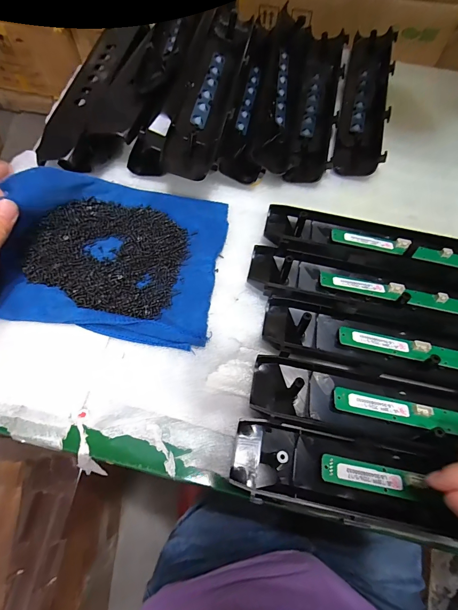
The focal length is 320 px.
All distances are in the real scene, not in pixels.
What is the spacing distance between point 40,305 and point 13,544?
38.6 centimetres

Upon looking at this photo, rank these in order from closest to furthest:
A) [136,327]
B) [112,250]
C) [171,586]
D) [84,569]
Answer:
[136,327], [112,250], [171,586], [84,569]

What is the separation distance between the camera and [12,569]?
1.402ft

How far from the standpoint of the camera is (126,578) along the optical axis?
0.84 metres

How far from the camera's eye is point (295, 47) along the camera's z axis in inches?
16.57

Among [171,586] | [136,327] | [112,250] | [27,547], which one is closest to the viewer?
[136,327]

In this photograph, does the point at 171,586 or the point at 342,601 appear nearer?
the point at 342,601

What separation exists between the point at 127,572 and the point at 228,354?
3.009 ft

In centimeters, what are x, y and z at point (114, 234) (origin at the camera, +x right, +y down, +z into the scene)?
(-11.7, -7.2, 32.4)

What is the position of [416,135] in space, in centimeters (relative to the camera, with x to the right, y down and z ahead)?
(23.2, -21.0, 39.2)

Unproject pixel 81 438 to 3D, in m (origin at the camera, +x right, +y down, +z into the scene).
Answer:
(-0.121, 0.109, 0.260)

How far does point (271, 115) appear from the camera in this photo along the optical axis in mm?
368

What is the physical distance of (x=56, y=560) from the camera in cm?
42.7

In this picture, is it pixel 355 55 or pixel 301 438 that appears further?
pixel 355 55

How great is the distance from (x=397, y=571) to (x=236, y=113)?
0.57 m

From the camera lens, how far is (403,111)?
40.4cm

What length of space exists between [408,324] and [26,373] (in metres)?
0.34

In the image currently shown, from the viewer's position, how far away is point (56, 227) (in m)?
0.31

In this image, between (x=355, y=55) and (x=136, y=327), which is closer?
(x=136, y=327)

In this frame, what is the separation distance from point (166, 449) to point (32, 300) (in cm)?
17.7

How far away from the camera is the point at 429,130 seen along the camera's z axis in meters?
0.39

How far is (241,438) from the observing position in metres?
0.25

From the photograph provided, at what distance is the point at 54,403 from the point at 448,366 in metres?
0.34
